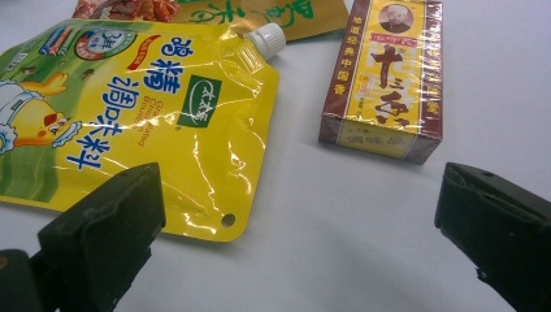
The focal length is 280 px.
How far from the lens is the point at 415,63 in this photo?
16.1cm

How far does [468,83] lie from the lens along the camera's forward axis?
0.600ft

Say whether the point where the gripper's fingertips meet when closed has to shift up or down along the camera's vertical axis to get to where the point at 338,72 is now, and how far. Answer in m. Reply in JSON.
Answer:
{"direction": "up", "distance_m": 0.054}

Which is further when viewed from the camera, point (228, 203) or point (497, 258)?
point (228, 203)

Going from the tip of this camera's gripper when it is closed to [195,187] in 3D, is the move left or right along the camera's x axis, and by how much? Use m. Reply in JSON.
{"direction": "left", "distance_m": 0.049}

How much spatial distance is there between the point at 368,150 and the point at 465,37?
133 mm

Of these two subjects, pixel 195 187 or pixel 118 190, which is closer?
pixel 118 190

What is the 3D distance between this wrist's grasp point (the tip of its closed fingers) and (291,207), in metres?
0.038

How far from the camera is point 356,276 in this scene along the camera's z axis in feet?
0.415

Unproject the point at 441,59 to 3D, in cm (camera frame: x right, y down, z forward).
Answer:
(9.6, -5.6, 16.2)

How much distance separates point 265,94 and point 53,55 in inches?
5.74

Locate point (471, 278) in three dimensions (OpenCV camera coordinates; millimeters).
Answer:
(87, 55, 125)

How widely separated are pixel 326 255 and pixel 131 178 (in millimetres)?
93

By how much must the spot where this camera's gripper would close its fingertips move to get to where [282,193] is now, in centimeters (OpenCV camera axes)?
(-0.5, 1.3, 3.7)

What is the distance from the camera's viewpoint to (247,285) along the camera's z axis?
0.127 m

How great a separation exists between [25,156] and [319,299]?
167 mm

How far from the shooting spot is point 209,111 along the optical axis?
16.5cm

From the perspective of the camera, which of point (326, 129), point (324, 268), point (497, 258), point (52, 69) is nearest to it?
point (497, 258)

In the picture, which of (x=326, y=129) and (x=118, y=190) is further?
(x=326, y=129)

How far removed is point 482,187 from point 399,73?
0.101 metres

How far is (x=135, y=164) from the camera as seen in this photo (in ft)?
0.486

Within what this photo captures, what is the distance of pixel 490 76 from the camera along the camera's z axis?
186 mm

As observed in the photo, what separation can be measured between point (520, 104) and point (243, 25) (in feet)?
0.639

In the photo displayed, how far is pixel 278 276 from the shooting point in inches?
5.03

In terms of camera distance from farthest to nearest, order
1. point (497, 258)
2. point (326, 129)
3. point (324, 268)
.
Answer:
point (326, 129)
point (324, 268)
point (497, 258)

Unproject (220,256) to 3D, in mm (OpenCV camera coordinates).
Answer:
(-26, 48, 133)

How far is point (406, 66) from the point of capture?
16.0 centimetres
